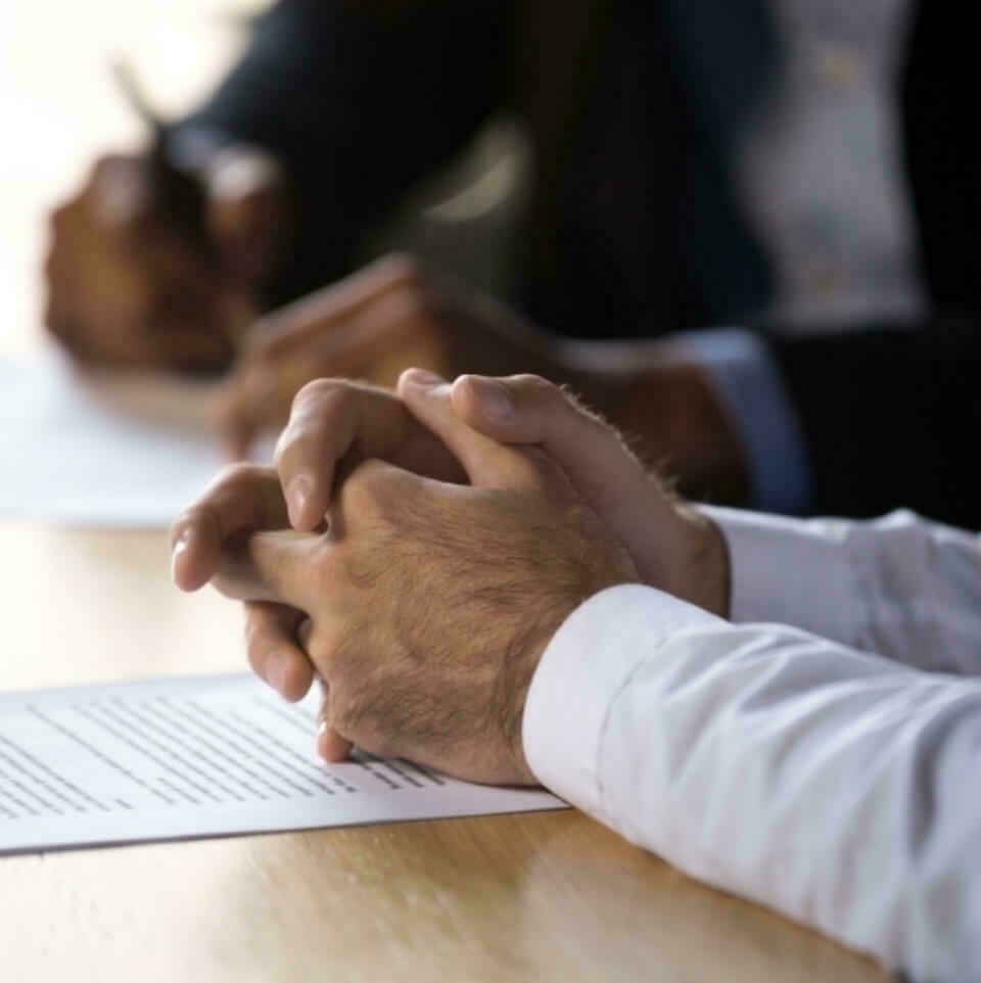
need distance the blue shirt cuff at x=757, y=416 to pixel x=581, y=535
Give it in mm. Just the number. 398
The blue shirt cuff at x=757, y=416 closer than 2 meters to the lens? Yep
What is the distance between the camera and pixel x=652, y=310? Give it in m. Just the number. 1.390
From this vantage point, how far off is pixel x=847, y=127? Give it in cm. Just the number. 122.1
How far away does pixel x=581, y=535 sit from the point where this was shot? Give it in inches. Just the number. 23.0
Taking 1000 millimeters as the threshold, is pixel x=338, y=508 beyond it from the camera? Nope
